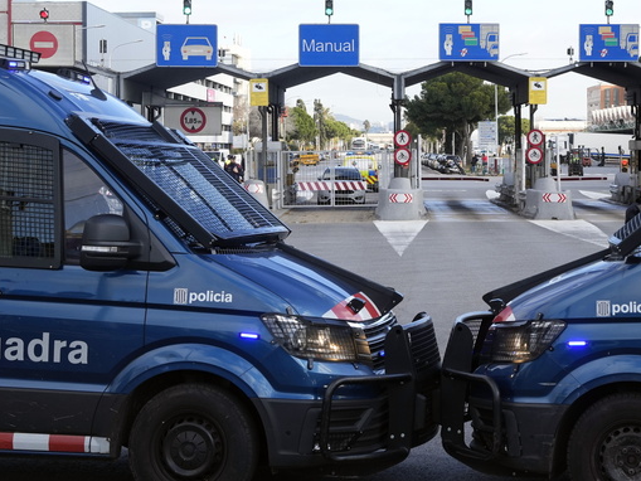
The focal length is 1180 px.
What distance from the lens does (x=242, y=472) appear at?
19.8 feet

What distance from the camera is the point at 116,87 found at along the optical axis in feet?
126

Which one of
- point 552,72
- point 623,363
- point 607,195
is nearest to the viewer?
point 623,363

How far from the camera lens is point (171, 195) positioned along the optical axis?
6535 millimetres

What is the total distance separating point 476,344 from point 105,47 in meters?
74.1

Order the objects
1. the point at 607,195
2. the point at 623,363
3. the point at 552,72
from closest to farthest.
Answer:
the point at 623,363 < the point at 552,72 < the point at 607,195

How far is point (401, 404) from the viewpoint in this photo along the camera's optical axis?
6.22 m

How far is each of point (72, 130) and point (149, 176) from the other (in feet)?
1.53

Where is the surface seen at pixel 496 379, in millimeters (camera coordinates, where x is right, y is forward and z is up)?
(919, 6150, -727)

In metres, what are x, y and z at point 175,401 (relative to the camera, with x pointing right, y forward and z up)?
(-0.73, 6.06, -0.81)

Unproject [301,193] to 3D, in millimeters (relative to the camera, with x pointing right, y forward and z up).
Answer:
(-662, 41888, 1666)

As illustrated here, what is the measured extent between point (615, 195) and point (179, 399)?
131 ft

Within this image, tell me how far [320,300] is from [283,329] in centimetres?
26

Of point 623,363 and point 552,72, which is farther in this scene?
point 552,72

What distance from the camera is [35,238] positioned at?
6281mm

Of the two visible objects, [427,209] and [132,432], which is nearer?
[132,432]

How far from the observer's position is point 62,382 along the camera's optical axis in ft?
20.3

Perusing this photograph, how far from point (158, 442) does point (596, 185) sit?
58830 mm

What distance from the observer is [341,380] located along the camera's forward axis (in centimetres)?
597

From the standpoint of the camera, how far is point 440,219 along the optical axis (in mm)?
33938

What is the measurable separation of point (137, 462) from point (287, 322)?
1053 millimetres

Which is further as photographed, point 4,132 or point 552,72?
point 552,72

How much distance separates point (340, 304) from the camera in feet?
20.3
